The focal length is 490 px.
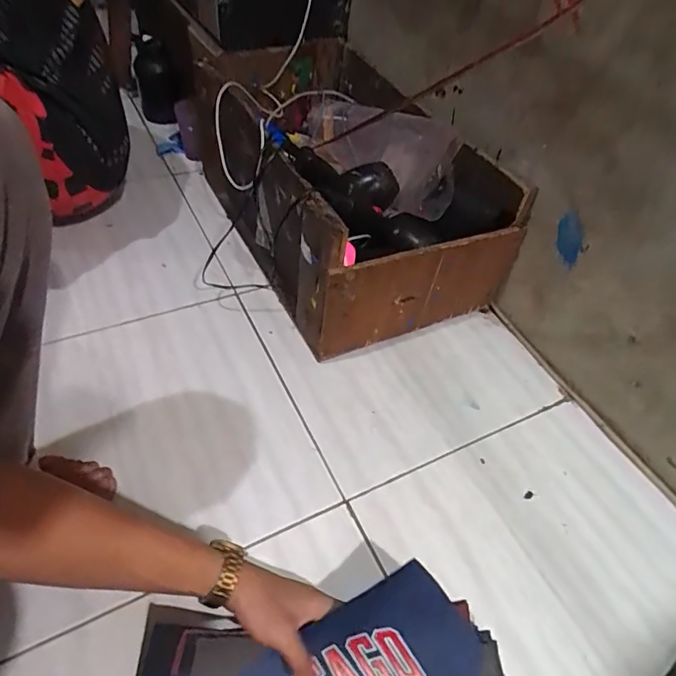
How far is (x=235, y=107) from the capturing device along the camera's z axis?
81.2 cm

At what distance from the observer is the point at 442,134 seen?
0.752 meters

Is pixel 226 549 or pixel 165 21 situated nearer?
pixel 226 549

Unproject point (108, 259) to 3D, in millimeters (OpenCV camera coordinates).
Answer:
(-408, -140, 871)

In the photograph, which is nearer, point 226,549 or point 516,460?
point 226,549

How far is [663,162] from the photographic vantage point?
57.1 cm

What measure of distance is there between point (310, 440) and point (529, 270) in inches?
16.89

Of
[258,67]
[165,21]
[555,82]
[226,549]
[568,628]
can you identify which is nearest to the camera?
[226,549]

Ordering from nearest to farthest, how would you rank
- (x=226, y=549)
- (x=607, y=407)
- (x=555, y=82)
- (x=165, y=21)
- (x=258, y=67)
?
(x=226, y=549) → (x=555, y=82) → (x=607, y=407) → (x=258, y=67) → (x=165, y=21)

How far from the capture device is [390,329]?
75.8 centimetres

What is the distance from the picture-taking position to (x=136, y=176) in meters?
1.061

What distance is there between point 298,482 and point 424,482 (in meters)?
0.163

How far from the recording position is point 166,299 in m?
0.814

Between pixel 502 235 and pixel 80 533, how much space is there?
0.635 meters

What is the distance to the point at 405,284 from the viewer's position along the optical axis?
2.290 ft

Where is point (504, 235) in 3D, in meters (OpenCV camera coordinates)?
(0.246, -0.152, 0.723)

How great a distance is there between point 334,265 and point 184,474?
0.322 meters

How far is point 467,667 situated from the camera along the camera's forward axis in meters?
0.473

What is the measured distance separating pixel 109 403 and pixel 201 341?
0.517 feet

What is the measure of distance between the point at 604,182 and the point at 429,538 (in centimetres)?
51.0

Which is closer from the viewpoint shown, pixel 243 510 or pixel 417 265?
pixel 243 510

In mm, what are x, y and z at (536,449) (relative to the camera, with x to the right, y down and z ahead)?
(277, 155, 682)

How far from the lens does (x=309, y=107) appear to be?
1007 millimetres
